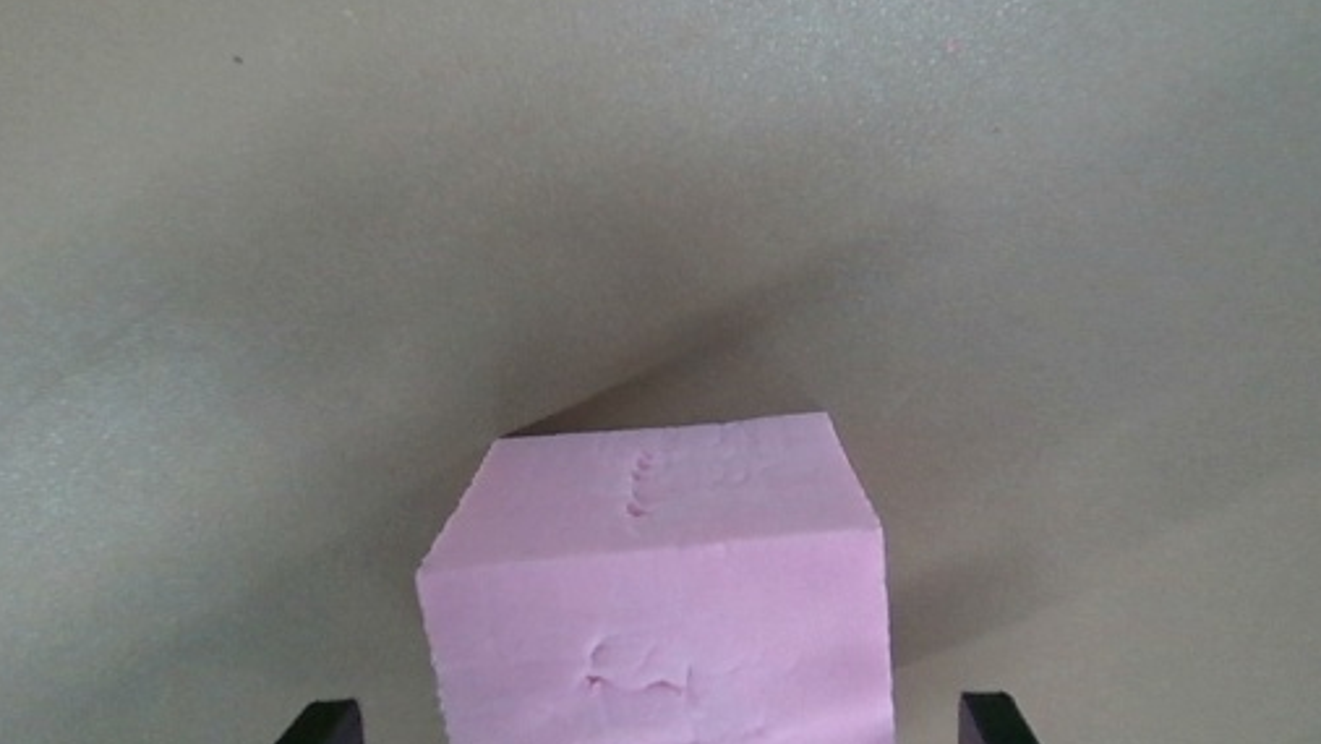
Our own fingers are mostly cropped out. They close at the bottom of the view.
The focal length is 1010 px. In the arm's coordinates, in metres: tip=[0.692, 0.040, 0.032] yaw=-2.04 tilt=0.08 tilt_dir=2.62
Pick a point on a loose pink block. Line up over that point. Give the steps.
Loose pink block: at (664, 719)
Going straight down, the gripper lands at: (663, 713)
Gap right in the image ≈ 0.001 m
Gap up in the image ≈ 0.013 m
Image right, in the arm's axes = (cos(yaw), sin(yaw)) = (cos(-2.04), sin(-2.04)) = (-0.452, -0.892)
Image up, in the arm's axes = (-sin(yaw), cos(yaw)) = (0.892, -0.452)
Move = gap right · image right + gap up · image up = 0.001 · (-0.452, -0.892) + 0.013 · (0.892, -0.452) = (0.011, -0.007) m
New position = tip + move = (0.692, 0.040) + (0.011, -0.007) = (0.703, 0.033) m
Length of the move = √(0.011² + (-0.007)²) = 0.013 m
Lined up already (within 0.02 m)? 0.013 < 0.02, so yes
